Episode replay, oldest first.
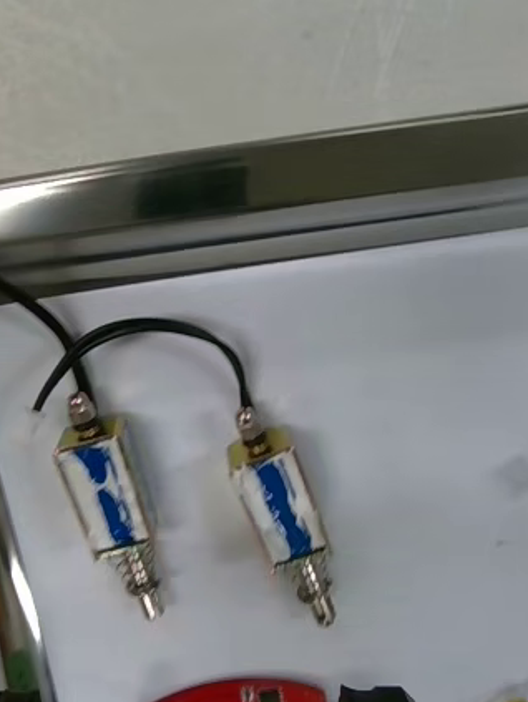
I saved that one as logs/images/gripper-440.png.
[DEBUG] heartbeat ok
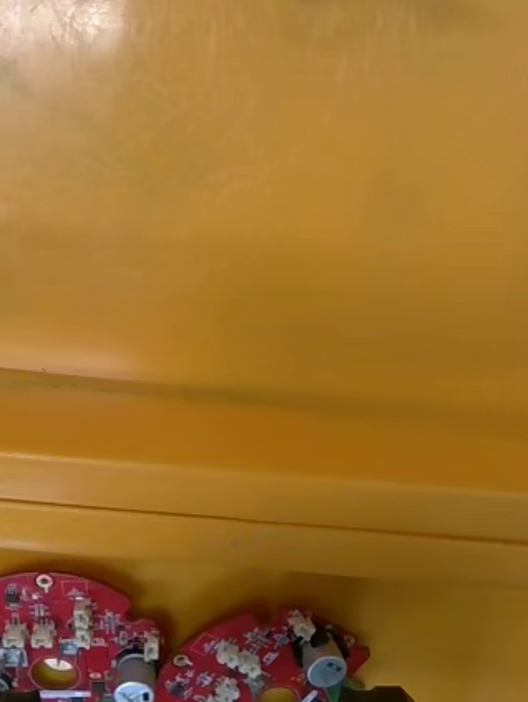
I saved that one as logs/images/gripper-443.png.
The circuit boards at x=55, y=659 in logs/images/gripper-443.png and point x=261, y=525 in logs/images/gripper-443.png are 5.0 inches apart.
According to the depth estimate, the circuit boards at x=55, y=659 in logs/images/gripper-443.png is 9.7 inches from the camera.
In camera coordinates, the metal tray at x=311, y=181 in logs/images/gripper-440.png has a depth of 4.7 inches.
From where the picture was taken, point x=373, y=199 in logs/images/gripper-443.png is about 9.2 inches away.
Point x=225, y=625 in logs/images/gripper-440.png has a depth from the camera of 6.6 inches.
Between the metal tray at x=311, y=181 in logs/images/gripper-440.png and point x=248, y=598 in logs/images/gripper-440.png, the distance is 4.2 inches.
